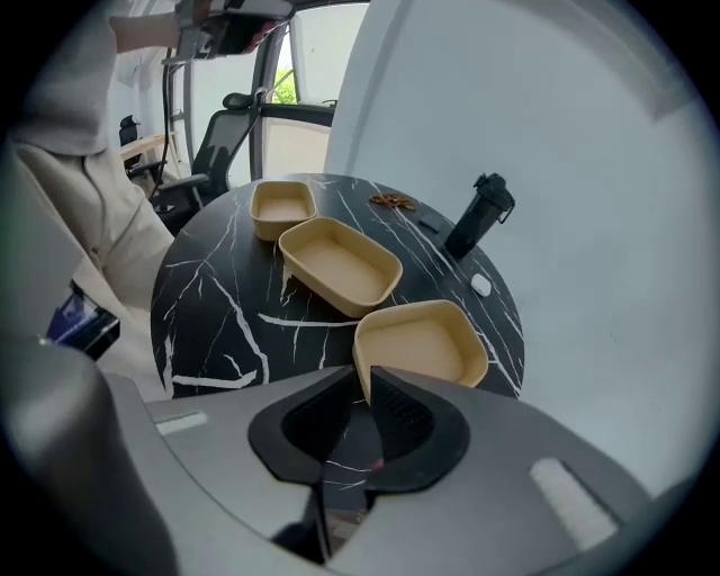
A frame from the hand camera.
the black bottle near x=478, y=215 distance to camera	33.6 cm
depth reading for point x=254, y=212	27.6 cm
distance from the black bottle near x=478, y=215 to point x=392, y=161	41.8 cm
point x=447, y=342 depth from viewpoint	23.7 cm
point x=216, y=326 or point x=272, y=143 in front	Point x=216, y=326
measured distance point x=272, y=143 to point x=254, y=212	131.1 cm
